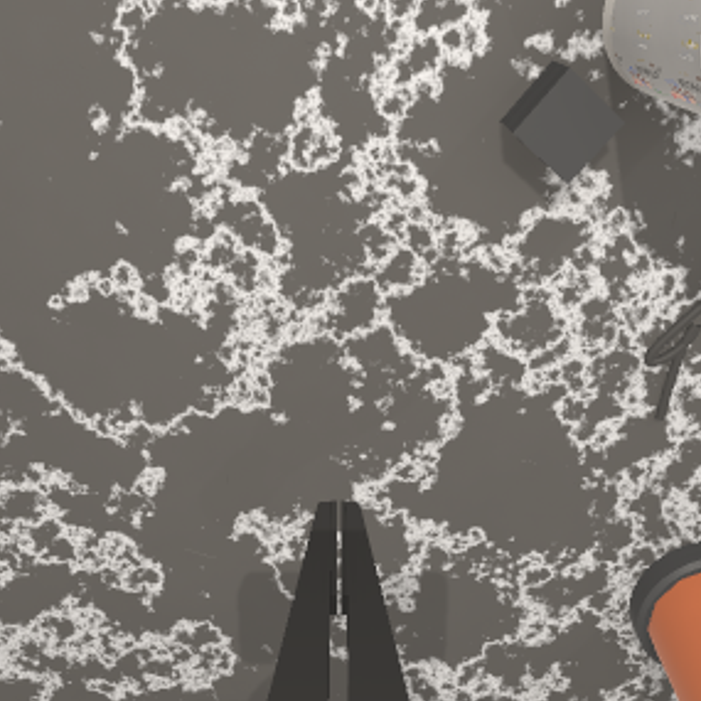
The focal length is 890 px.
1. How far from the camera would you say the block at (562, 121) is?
~15.6 inches
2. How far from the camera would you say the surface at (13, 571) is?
~20.6 inches
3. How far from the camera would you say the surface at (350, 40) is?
~16.4 inches
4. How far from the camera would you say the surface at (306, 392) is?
~19.0 inches
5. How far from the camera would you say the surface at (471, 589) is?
~21.0 inches
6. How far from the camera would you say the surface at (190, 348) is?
~18.5 inches
